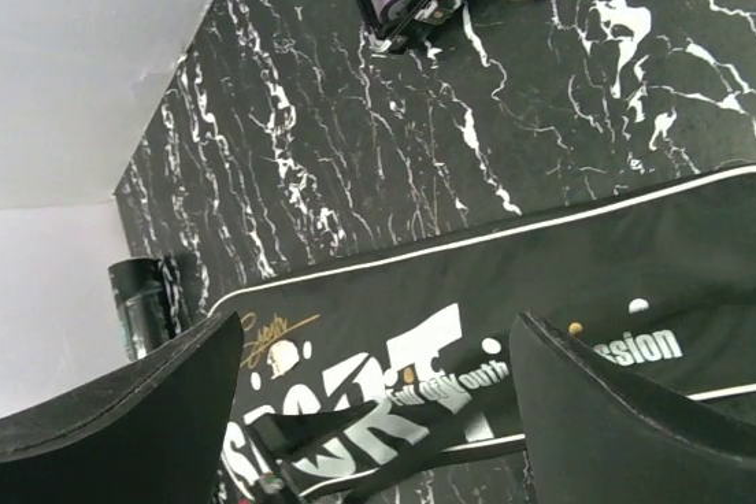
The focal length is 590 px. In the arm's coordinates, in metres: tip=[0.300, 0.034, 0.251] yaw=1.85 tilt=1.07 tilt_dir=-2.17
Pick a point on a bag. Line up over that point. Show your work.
Bag: at (712, 275)
Going straight down, the gripper lands at: (717, 253)
Gap right in the picture ≈ -0.001 m
Gap up in the picture ≈ -0.011 m
Picture right, in the arm's axes = (cos(yaw), sin(yaw)) = (cos(1.85), sin(1.85)) = (-0.276, 0.961)
Picture up, in the arm's axes = (-sin(yaw), cos(yaw)) = (-0.961, -0.276)
Move = gap right × picture right + gap up × picture up = -0.001 × (-0.276, 0.961) + (-0.011) × (-0.961, -0.276) = (0.011, 0.002) m
New position = tip + move = (0.300, 0.034) + (0.011, 0.002) = (0.311, 0.036) m
Distance to move = √(0.011² + 0.002²) = 0.011 m
Lined up before moving (within 0.02 m)? 0.011 < 0.02, so yes
